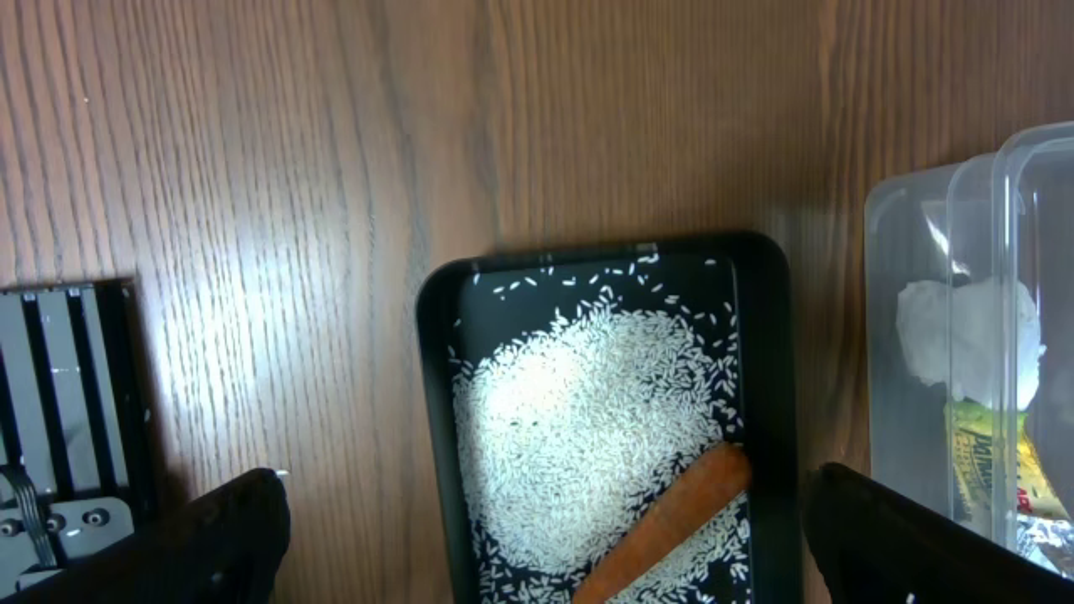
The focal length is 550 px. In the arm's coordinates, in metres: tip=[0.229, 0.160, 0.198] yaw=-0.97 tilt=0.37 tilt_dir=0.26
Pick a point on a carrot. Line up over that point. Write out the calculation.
Carrot: at (663, 520)
Where the gripper would land: (489, 325)
Error right in the image ≈ 0.096 m
Error up in the image ≈ -0.108 m
Image right, in the arm's axes = (cos(yaw), sin(yaw)) = (cos(-0.97), sin(-0.97)) = (0.565, -0.825)
Image up, in the arm's axes = (-sin(yaw), cos(yaw)) = (0.825, 0.565)
Move = error right × image right + error up × image up = 0.096 × (0.565, -0.825) + (-0.108) × (0.825, 0.565) = (-0.035, -0.140) m
New position = tip + move = (0.229, 0.160) + (-0.035, -0.140) = (0.194, 0.020) m
Distance to move = √((-0.035)² + (-0.140)²) = 0.144 m
Lined up before moving (within 0.02 m)? 0.144 ≥ 0.02, so no
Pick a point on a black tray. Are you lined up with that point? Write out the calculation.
Black tray: at (433, 420)
Where the gripper would land: (489, 325)
Error right in the image ≈ -0.031 m
Error up in the image ≈ -0.052 m
Image right, in the arm's axes = (cos(yaw), sin(yaw)) = (cos(-0.97), sin(-0.97)) = (0.565, -0.825)
Image up, in the arm's axes = (-sin(yaw), cos(yaw)) = (0.825, 0.565)
Move = error right × image right + error up × image up = -0.031 × (0.565, -0.825) + (-0.052) × (0.825, 0.565) = (-0.060, -0.004) m
New position = tip + move = (0.229, 0.160) + (-0.060, -0.004) = (0.169, 0.156) m
Distance to move = √((-0.060)² + (-0.004)²) = 0.060 m
Lined up (within 0.02 m)? 0.060 ≥ 0.02, so no
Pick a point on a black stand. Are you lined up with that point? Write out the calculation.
Black stand: at (67, 420)
Where the gripper would land: (489, 325)
Error right in the image ≈ -0.206 m
Error up in the image ≈ -0.043 m
Image right, in the arm's axes = (cos(yaw), sin(yaw)) = (cos(-0.97), sin(-0.97)) = (0.565, -0.825)
Image up, in the arm's axes = (-sin(yaw), cos(yaw)) = (0.825, 0.565)
Move = error right × image right + error up × image up = -0.206 × (0.565, -0.825) + (-0.043) × (0.825, 0.565) = (-0.152, 0.146) m
New position = tip + move = (0.229, 0.160) + (-0.152, 0.146) = (0.077, 0.306) m
Distance to move = √((-0.152)² + 0.146²) = 0.211 m
Lined up (within 0.02 m)? 0.211 ≥ 0.02, so no
